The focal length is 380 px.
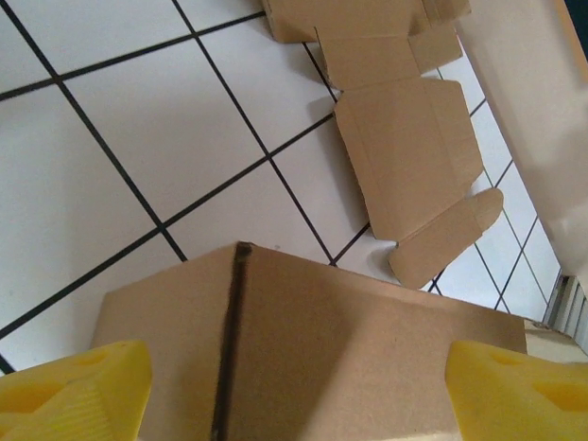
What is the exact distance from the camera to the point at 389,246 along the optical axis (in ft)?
1.159

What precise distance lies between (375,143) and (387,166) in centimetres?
2.5

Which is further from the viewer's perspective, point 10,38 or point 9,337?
point 10,38

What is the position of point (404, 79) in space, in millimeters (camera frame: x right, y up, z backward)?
(120, 154, -407)

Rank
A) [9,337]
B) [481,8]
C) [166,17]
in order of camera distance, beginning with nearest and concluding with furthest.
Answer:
1. [9,337]
2. [166,17]
3. [481,8]

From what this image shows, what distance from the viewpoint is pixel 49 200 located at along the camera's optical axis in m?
0.195

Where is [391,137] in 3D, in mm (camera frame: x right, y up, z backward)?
(98, 82, -373)

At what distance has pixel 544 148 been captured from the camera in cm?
55.6

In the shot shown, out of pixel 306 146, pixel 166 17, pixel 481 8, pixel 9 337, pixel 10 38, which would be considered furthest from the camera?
pixel 481 8

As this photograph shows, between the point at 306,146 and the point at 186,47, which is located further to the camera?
the point at 306,146

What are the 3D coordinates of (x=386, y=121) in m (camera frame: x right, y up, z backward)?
(0.092, 0.098, -0.373)

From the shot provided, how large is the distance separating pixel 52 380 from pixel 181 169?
0.607 ft

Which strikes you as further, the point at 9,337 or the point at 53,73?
the point at 53,73

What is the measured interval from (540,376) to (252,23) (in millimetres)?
304

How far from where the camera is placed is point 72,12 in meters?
0.217

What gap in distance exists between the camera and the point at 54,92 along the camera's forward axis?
20.4cm

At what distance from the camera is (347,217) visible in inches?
12.86

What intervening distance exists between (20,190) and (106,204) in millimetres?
41

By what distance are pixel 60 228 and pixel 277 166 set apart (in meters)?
0.153

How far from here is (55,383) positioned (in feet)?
0.229

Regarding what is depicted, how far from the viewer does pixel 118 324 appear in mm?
167

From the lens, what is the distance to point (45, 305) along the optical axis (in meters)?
0.186

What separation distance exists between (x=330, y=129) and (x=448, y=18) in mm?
249
